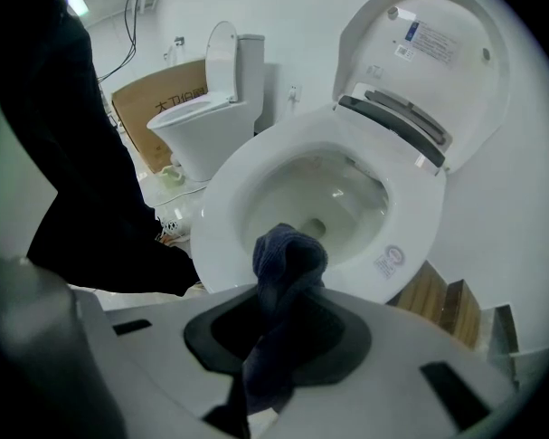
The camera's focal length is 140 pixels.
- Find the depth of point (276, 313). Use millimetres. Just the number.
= 85
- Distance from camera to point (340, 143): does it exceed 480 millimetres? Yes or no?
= No.
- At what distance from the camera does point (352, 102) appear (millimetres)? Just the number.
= 264
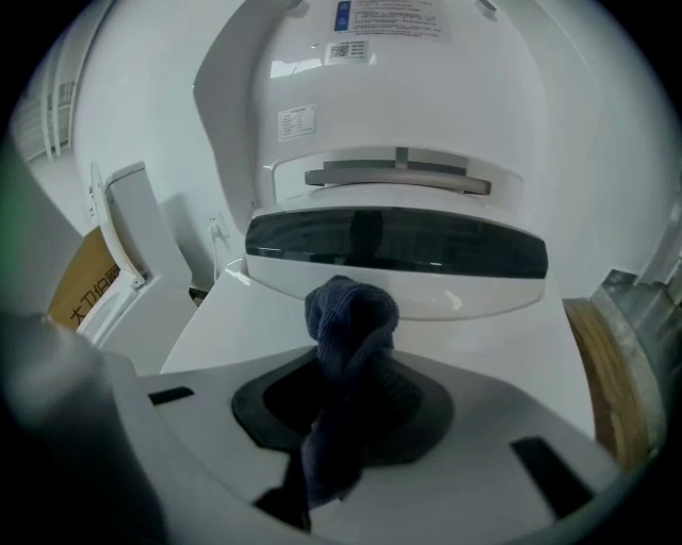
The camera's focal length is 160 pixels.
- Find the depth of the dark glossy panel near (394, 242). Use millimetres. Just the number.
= 116
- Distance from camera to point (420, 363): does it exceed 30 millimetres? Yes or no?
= Yes.
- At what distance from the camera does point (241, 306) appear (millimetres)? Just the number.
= 138
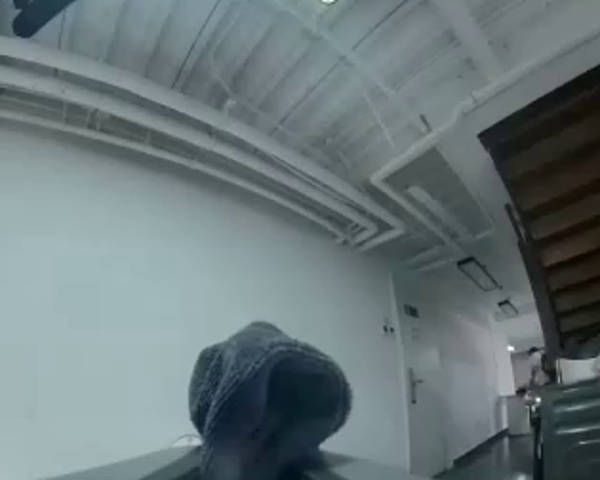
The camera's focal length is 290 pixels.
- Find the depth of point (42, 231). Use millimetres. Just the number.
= 1054
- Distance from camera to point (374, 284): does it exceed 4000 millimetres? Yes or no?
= No.
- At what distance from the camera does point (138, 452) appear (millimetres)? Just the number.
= 881
